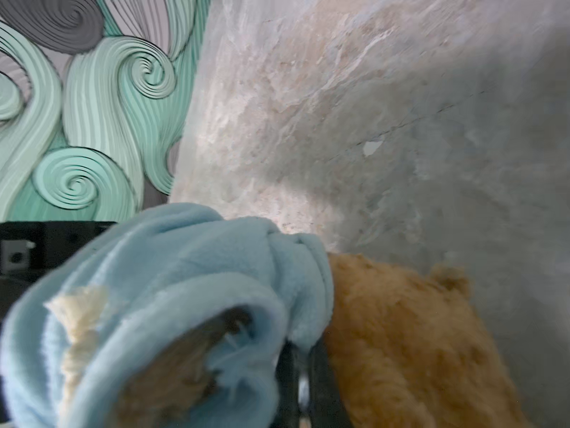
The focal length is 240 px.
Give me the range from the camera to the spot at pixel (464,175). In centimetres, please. 17.4 cm
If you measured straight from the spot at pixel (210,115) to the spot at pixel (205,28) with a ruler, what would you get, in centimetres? 24.6 cm
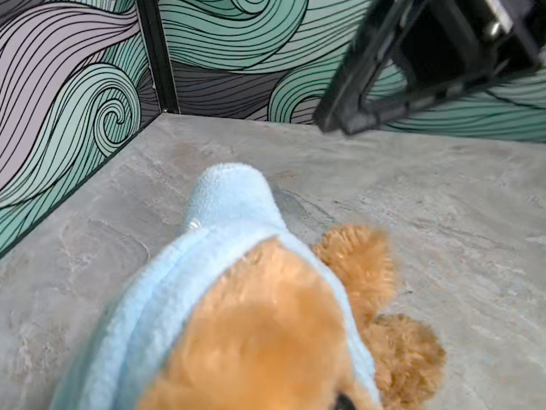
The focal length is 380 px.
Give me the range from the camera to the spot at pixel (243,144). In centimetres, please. 65.3 cm
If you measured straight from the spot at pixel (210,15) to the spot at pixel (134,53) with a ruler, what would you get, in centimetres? 16.2 cm
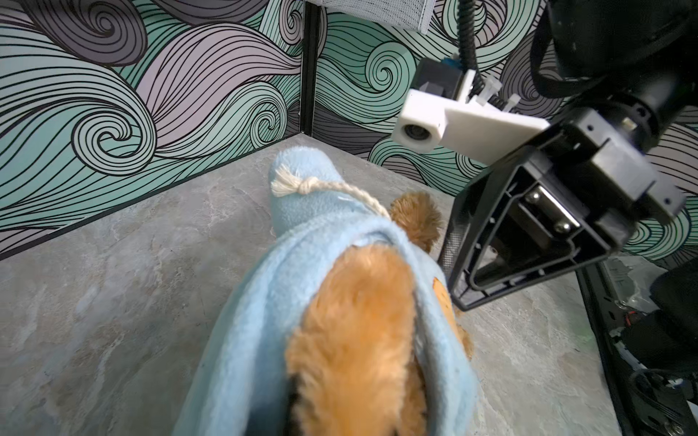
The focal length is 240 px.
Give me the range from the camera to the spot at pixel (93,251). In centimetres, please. 33.2 cm
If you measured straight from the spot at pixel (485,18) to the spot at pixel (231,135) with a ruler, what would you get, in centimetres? 58.8 cm
